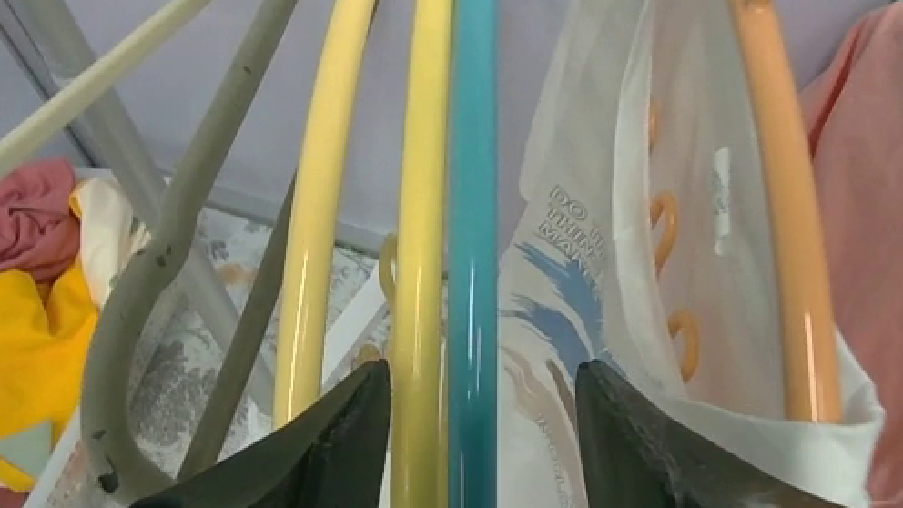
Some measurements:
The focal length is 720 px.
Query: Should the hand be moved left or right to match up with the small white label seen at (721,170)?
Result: right
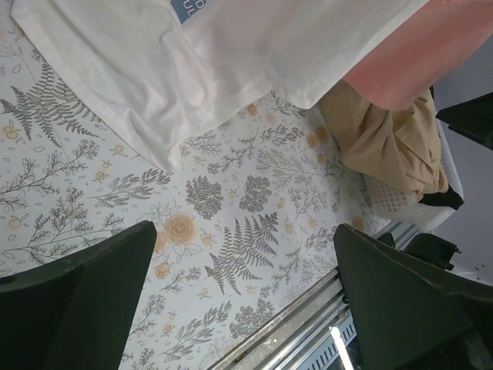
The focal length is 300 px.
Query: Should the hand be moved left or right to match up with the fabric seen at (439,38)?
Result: right
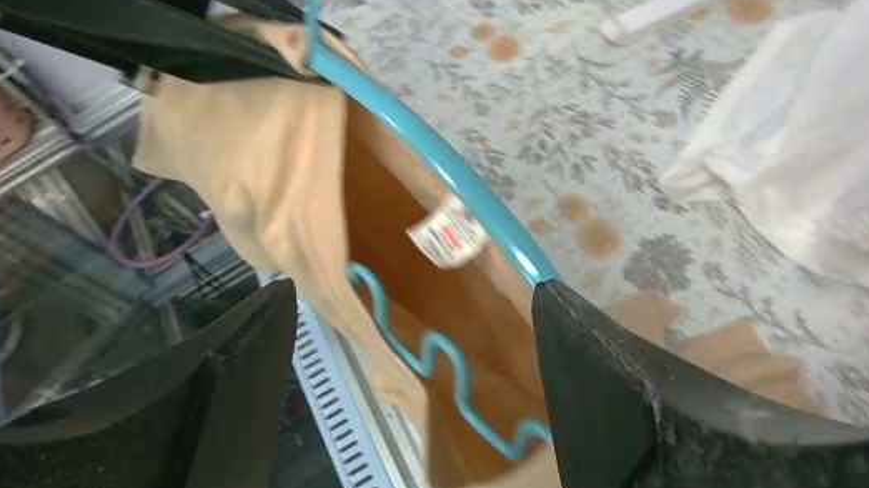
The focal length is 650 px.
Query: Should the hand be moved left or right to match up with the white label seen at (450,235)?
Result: right
